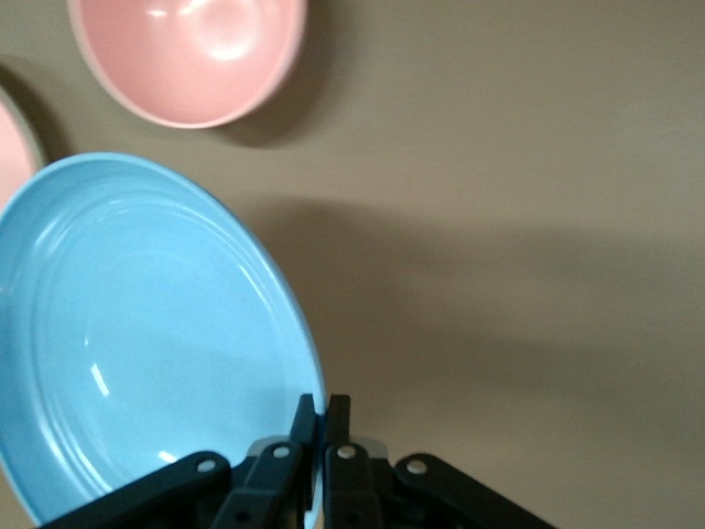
Point 583,75 is at a depth of 264 millimetres.
In this image, the depth of point 305,423 is roughly 137 millimetres.
The camera is separated from point 234,243 by 156 millimetres.
Measured from the camera, point 496,195 is 286 millimetres away.
The camera sees point 474,418 at a depth of 322 millimetres.
Point 600,155 is at a depth of 272 millimetres.
The camera is separated from point 128,74 by 264 millimetres.
